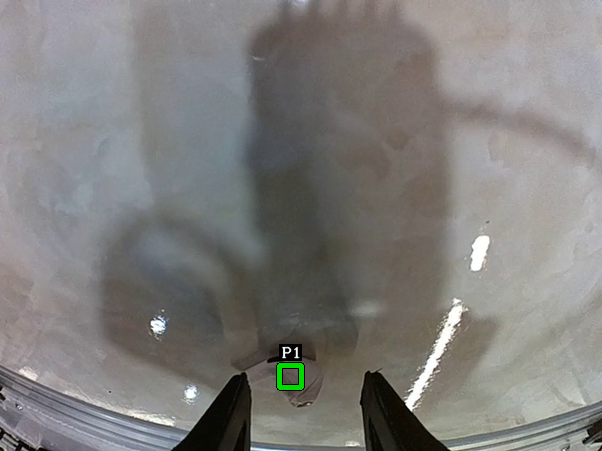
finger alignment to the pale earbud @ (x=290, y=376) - left: 0.5 centimetres, up: 0.2 centimetres
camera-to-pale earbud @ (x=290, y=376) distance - 9.6 centimetres
